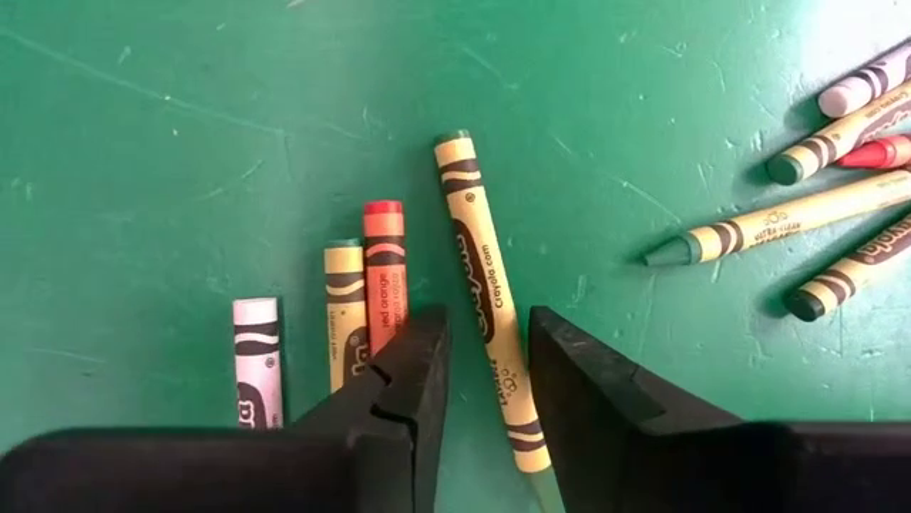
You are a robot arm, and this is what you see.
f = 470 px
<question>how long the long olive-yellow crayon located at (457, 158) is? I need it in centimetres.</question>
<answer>approx. 7.6 centimetres</answer>
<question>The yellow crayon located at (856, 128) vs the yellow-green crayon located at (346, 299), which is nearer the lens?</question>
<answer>the yellow-green crayon</answer>
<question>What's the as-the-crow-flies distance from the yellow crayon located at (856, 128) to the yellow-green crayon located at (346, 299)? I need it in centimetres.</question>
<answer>approx. 13.0 centimetres</answer>
